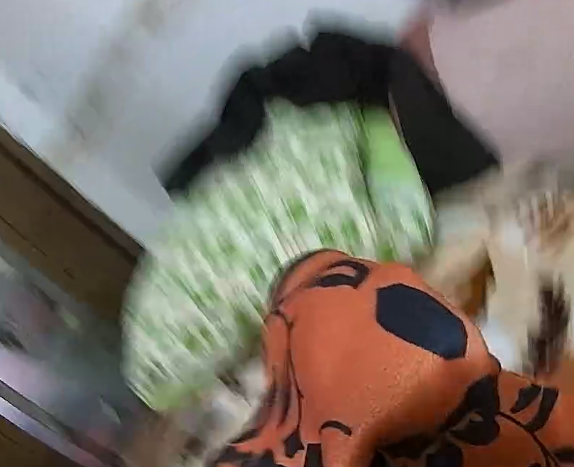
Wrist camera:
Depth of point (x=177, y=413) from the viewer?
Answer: 63.7 centimetres
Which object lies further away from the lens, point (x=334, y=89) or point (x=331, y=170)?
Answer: point (x=334, y=89)
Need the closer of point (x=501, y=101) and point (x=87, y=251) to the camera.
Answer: point (x=501, y=101)
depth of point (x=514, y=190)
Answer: 43.4 centimetres
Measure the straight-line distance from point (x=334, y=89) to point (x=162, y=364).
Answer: 42.0 centimetres
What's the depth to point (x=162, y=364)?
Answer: 56.6 centimetres
